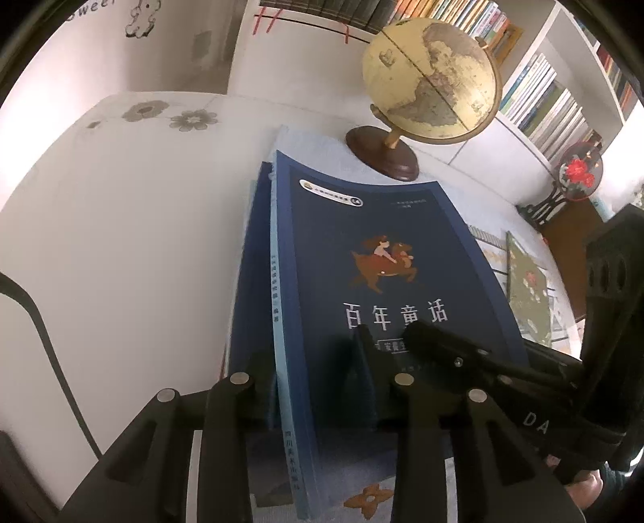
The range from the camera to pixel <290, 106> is 15.1 inches.
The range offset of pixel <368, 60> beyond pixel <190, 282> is 2.0 inches.
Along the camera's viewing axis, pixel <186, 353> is 6.0 inches out.
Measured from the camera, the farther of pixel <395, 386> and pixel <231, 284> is pixel <231, 284>.
